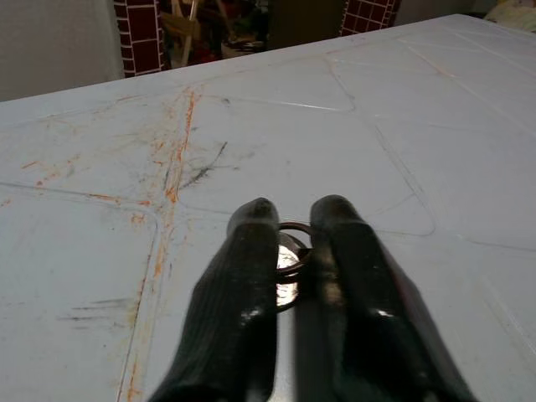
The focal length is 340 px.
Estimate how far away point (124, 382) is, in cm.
8.3
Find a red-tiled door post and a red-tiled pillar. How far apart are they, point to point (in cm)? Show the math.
Red-tiled door post: at (138, 16), depth: about 53.0 cm
Red-tiled pillar: at (365, 16), depth: about 113.6 cm
Difference in the image plane: about 62.4 cm
Depth difference = 113.6 - 53.0 = 60.6 cm
Total distance = sqrt(difference in the image plane^2 + depth difference^2) = sqrt(62.4^2 + 60.6^2) = 87.0 cm
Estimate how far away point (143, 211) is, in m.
0.13
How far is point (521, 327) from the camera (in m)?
0.11
